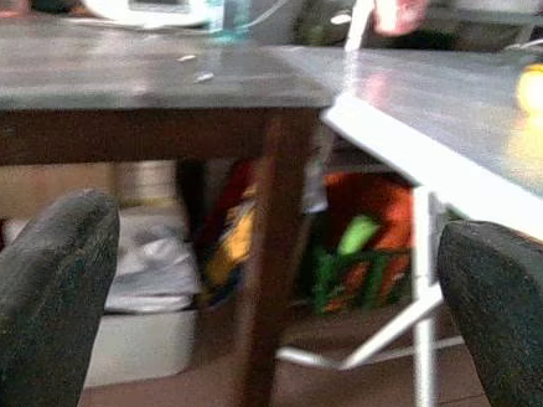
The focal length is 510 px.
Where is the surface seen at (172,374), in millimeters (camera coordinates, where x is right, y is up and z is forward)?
(-221, -381, 1114)

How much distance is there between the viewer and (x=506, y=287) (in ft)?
0.268

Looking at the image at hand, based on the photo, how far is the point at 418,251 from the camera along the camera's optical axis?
33.38 inches

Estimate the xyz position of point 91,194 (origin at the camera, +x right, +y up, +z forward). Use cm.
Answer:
(-3.4, 0.2, 9.3)

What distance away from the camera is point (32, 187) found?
1.024m

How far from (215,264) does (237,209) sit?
0.540ft

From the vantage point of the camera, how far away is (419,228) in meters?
0.849

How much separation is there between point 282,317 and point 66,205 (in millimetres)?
765

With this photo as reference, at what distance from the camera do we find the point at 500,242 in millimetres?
88

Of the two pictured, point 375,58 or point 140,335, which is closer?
point 375,58

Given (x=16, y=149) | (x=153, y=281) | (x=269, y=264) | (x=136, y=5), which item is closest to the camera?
(x=16, y=149)

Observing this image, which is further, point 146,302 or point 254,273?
point 146,302

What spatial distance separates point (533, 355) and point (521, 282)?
0.035 ft

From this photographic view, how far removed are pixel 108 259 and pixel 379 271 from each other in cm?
119.0

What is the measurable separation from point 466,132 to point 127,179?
804 mm

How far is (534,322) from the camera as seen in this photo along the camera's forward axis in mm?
74

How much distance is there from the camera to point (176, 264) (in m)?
1.029

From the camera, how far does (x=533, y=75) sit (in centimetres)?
58.5

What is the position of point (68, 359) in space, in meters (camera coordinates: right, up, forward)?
(-0.031, -0.024, 0.075)

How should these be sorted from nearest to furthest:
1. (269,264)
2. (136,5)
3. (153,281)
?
(269,264) → (136,5) → (153,281)

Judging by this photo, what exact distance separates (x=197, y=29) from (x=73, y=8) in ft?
0.996

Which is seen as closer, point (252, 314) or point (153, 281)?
point (252, 314)

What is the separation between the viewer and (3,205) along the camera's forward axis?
1.020m
